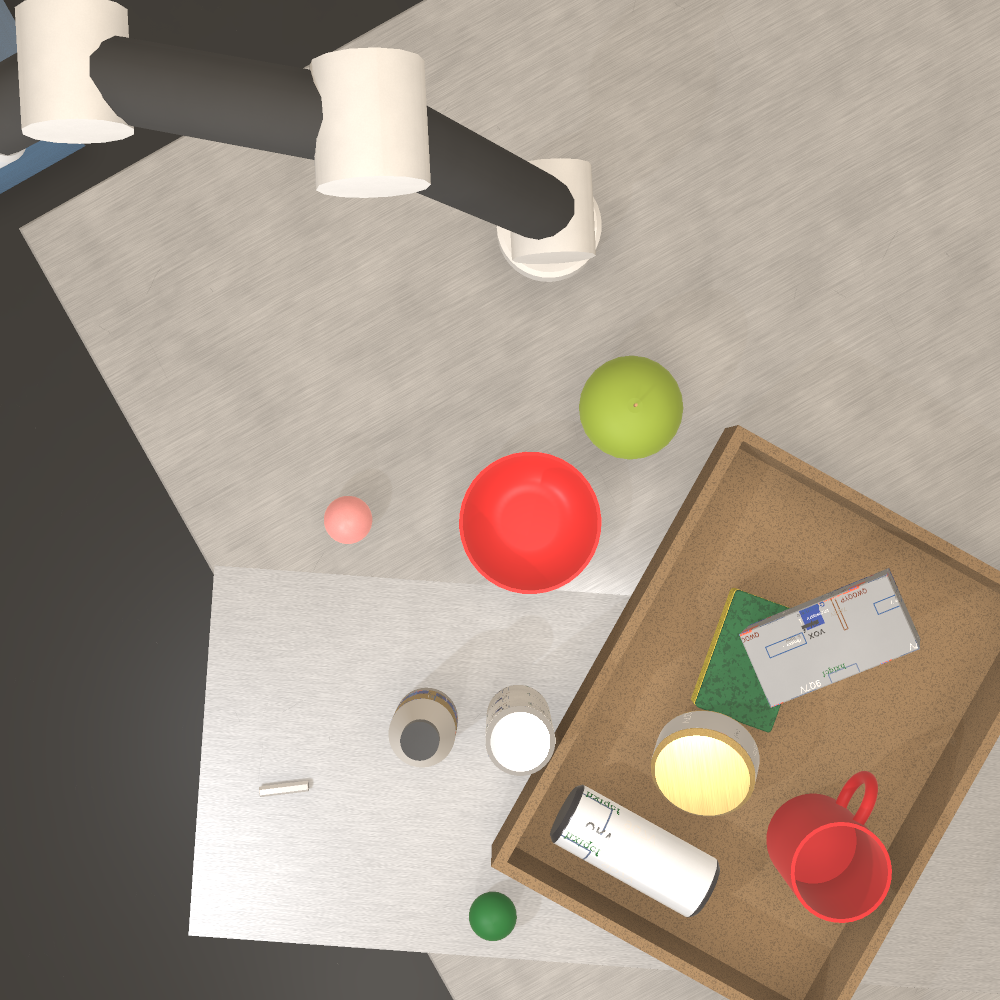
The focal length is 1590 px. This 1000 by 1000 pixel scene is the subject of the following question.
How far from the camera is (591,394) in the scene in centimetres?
126.7

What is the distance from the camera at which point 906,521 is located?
4.119 ft

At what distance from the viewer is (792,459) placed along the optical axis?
1.255 metres

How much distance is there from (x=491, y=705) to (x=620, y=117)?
49.9 cm

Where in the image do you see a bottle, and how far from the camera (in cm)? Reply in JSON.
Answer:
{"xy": [423, 727], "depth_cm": 121.8}

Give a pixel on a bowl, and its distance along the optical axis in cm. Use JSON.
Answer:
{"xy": [530, 522], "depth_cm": 132.7}

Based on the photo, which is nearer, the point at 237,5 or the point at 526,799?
the point at 526,799

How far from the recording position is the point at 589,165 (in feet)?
4.024

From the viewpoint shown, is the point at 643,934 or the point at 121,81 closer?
the point at 121,81

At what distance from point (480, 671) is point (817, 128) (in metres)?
0.533

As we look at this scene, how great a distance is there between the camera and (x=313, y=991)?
2063mm

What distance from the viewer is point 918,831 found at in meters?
1.286

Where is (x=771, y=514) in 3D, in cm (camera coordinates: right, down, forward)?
(22.6, 1.2, 132.7)

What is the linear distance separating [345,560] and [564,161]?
377mm

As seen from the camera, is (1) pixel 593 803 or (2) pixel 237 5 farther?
(2) pixel 237 5

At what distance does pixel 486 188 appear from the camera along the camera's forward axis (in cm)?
103.4

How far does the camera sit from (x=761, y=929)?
133.1cm

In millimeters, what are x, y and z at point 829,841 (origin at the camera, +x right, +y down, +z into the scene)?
(275, 285, 1326)

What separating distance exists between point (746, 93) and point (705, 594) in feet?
1.375
